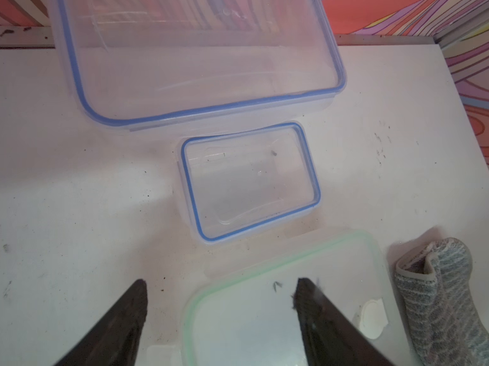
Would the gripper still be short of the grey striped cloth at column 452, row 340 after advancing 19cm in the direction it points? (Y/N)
N
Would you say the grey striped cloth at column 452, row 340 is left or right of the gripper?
Should be right.
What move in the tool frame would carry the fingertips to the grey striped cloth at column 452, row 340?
It's 32.5cm right, 24.4cm down and 10.5cm forward in the gripper's frame.
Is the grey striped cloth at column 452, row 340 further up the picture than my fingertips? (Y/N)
N.
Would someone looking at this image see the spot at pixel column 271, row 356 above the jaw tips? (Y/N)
N.
